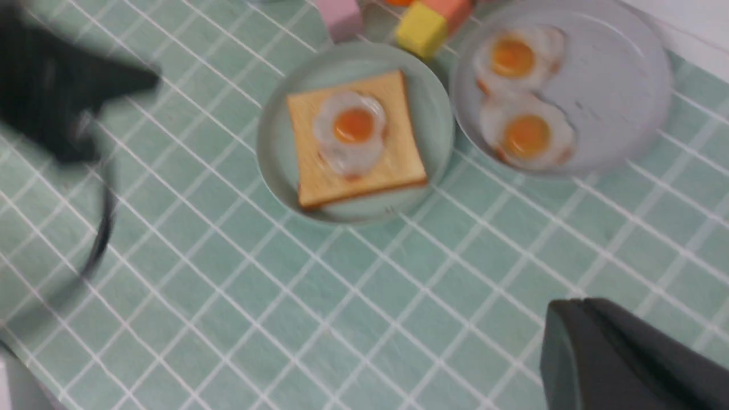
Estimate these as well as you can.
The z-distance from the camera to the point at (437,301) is 45 centimeters.
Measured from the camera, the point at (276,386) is 45 centimeters away.
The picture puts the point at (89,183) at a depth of 53 centimeters.
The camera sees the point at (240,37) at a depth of 55 centimeters.
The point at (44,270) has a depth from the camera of 51 centimeters.
